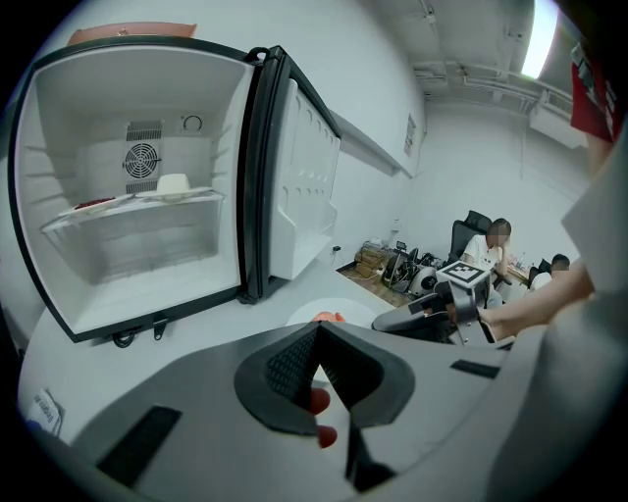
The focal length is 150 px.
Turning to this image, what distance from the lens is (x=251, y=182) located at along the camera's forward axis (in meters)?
0.203

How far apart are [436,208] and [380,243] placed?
130.8 centimetres

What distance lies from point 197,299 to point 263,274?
0.472 ft

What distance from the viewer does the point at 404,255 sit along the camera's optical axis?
1943 millimetres

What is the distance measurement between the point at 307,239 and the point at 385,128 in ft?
4.847

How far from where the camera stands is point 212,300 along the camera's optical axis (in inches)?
10.40

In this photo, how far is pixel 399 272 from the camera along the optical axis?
1844 millimetres

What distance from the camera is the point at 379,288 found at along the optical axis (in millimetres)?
1784

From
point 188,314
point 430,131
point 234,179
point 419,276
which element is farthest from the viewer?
point 430,131

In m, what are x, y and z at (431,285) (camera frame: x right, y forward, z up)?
(1.475, 1.581, -0.460)

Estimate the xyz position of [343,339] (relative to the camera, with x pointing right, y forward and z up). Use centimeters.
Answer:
(1.7, 7.8, -5.3)

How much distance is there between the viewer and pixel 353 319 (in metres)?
0.227

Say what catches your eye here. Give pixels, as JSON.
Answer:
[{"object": "fridge shelf", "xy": [136, 208]}, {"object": "white food", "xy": [175, 184]}]

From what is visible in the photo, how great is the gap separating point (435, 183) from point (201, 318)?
3.153 meters

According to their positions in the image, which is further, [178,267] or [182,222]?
[182,222]

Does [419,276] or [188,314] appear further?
[419,276]

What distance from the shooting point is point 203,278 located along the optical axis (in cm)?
27.6

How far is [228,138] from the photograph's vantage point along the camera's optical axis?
19.7cm
